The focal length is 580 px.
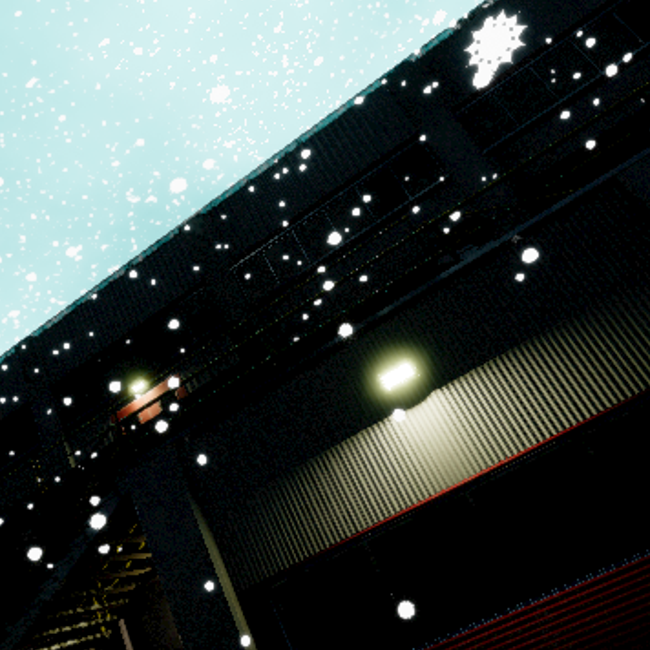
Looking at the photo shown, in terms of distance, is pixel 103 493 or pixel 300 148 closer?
pixel 103 493

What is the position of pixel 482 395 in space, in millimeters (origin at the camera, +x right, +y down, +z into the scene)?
(1987, 940, 7783)

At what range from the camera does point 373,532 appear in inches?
303

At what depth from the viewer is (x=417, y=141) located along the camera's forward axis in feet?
60.4

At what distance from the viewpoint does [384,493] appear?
25.5 ft

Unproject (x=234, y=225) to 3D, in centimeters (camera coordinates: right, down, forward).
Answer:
(-311, -326, 1969)

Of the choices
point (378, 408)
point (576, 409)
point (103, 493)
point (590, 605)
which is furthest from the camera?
point (103, 493)

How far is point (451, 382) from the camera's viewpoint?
795 cm

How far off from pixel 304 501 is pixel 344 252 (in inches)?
436

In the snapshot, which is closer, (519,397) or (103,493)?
(519,397)

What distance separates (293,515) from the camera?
317 inches

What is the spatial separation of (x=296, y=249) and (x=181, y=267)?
4.17 m

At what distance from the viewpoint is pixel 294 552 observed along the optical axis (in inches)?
310

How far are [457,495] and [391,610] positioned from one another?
5.64ft

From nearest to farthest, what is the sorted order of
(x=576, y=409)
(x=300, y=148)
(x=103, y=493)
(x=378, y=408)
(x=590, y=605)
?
1. (x=590, y=605)
2. (x=576, y=409)
3. (x=378, y=408)
4. (x=103, y=493)
5. (x=300, y=148)

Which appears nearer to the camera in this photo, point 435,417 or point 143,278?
point 435,417

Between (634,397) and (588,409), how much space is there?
0.49 meters

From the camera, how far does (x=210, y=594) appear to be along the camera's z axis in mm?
7822

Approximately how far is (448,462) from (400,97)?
14.1m

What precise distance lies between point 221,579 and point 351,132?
15.0m

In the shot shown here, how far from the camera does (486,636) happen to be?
6911 millimetres

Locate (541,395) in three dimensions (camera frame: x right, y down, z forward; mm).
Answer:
(2628, 908, 7575)

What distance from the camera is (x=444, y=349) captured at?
8.11m
